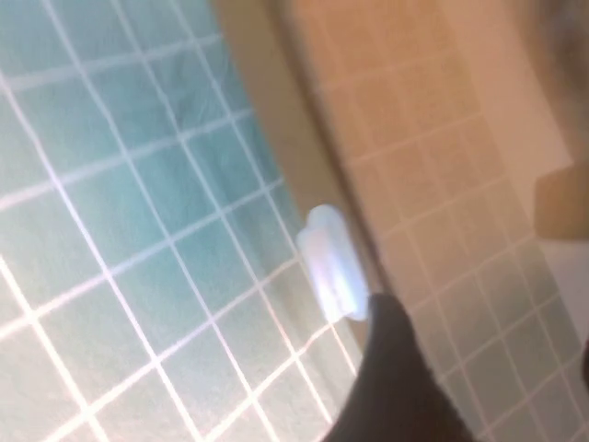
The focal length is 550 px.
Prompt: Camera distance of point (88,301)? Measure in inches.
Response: ~10.2 in

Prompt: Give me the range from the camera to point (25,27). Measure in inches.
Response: ~10.6 in

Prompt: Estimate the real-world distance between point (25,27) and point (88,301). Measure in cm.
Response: ~13.6 cm

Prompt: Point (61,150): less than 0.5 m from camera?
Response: yes

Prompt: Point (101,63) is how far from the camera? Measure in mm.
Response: ~294 mm

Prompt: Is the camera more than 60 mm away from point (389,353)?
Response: yes

